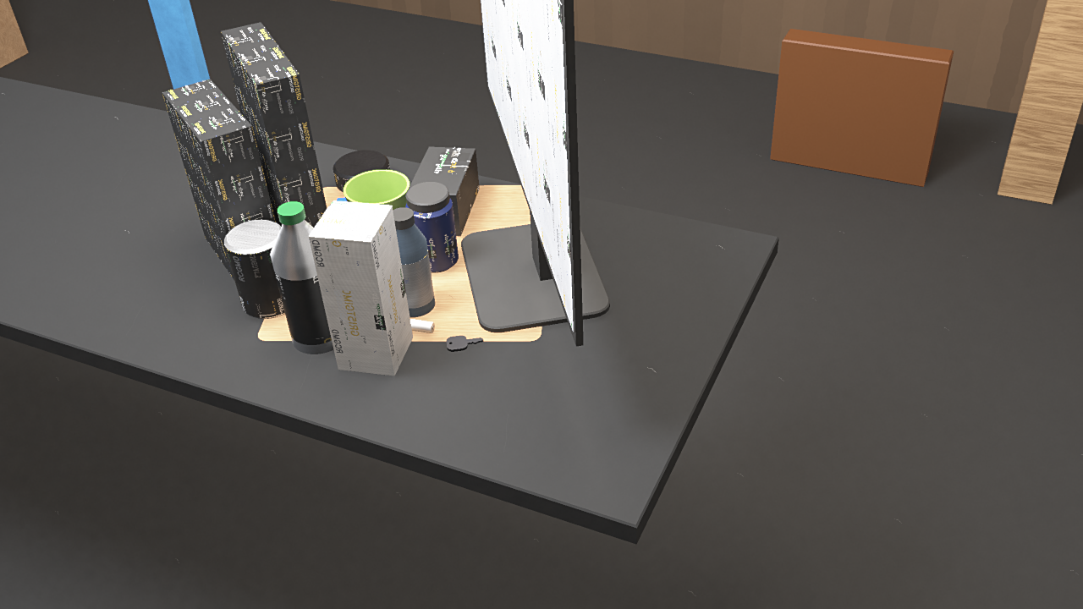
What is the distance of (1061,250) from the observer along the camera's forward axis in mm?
2684

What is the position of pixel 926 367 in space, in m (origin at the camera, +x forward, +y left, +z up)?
(2.364, -0.868, -0.142)

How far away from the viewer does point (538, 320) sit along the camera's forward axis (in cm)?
131.4

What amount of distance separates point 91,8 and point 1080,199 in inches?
146.18

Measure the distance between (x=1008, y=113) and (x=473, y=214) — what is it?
2.360m

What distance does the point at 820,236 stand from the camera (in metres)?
2.784

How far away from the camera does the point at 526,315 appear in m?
1.323

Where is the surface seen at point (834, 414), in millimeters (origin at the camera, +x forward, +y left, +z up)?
(2262, -632, -236)

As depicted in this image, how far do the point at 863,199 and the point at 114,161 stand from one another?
1.997m

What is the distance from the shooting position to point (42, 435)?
232.6cm

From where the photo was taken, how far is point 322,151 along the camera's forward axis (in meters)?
1.696

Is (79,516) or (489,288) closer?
(489,288)

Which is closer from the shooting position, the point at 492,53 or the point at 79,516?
the point at 492,53

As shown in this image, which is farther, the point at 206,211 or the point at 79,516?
the point at 79,516

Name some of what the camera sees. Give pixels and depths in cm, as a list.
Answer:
- can [255, 267]: 130.4 cm
- key [460, 342]: 129.7 cm

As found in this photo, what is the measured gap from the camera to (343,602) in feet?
6.360

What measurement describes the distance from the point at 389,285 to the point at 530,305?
8.14 inches

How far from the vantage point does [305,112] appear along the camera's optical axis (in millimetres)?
1280
